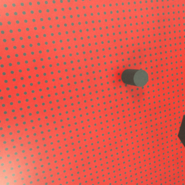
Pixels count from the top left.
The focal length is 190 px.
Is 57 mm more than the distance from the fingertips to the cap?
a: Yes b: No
b

